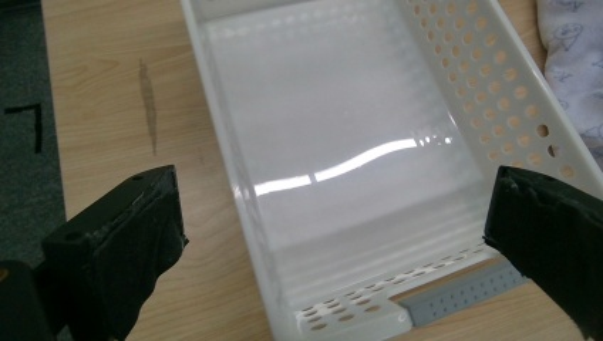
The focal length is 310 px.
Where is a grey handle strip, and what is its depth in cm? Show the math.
Pixel: (462, 297)
Edge pixels: (457, 278), (469, 306)
Size in the image = √((469 − 457)² + (306 − 278)²) = 30 px
Physical size ≈ 1.5 cm
Depth = focal length × physical size / size in the image = 310 × 1.5 / 30 = 15.5 cm
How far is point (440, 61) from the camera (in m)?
0.277
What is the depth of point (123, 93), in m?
0.263
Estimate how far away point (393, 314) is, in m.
0.152
